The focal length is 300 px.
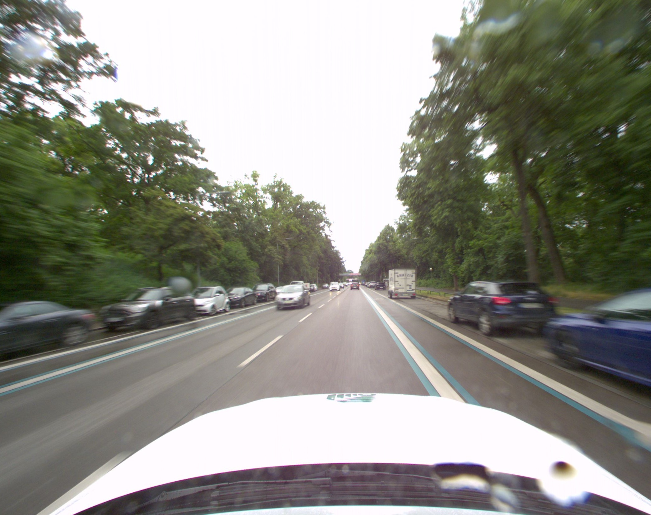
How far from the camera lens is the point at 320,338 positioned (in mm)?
7915

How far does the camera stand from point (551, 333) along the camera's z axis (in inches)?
204

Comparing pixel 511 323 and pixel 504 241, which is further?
pixel 504 241

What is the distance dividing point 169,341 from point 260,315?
632 cm

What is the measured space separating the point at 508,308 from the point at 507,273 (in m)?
20.2

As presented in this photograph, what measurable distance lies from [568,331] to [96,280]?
18.9 m

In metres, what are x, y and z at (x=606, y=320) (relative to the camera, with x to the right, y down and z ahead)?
(4.10, 0.90, 4.06)

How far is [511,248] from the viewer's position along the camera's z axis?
83.7 ft

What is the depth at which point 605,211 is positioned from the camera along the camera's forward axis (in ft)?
40.4

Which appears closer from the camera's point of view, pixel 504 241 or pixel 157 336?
pixel 157 336

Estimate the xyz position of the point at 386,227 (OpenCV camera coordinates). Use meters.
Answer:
(11.98, -5.70, 58.43)

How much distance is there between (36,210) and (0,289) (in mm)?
2933

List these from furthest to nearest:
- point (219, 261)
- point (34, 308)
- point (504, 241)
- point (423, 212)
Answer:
point (219, 261) → point (504, 241) → point (423, 212) → point (34, 308)

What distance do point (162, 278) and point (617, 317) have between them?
23.6 metres

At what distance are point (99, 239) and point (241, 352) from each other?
1371 centimetres

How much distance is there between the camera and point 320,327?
9801mm

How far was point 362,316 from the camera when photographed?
12.5m

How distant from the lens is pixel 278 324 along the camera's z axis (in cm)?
1097

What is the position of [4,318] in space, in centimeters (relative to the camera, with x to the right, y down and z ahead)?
(-719, 138, 731)

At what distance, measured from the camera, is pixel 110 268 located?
18.5 m

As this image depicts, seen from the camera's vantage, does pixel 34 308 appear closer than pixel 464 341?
No

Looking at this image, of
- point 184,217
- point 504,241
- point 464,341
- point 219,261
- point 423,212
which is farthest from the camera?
point 219,261

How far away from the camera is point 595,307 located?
13.5 ft
